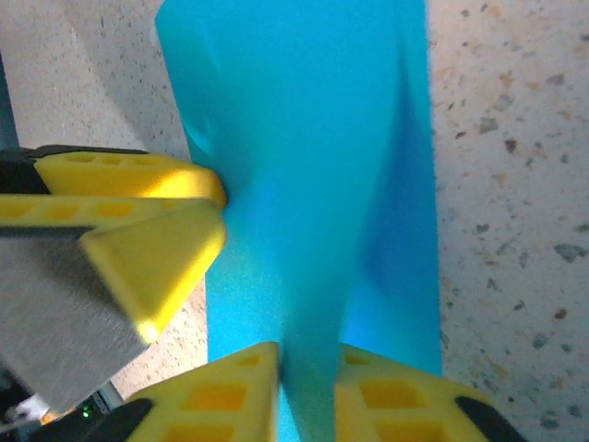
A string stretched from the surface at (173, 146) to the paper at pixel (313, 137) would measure 8.8 centimeters.
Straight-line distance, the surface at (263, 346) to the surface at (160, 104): 12.7 centimeters.
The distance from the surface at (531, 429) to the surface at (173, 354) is 18.6 centimeters.
